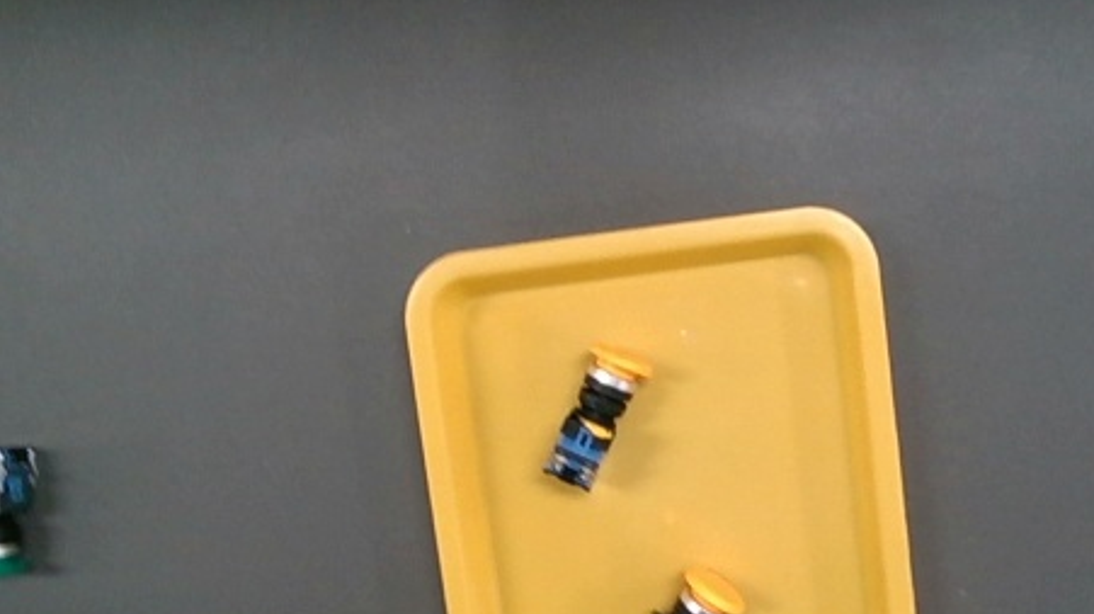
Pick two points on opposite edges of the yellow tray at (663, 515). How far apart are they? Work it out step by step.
Actual size ≈ 26.8 cm
Edges: (437, 549), (904, 492)
Apparent size = √((904 − 437)² + (549 − 492)²) = 470 px
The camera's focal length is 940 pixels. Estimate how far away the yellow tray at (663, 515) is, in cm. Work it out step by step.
Distance = focal length × actual size / apparent size = 940 × 26.8 / 470 = 53.6 cm
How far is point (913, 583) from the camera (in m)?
0.552
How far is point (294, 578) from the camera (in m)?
0.576
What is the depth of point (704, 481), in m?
0.555
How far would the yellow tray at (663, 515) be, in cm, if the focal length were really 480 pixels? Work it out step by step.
Distance = focal length × actual size / apparent size = 480 × 26.8 / 470 = 27.4 cm
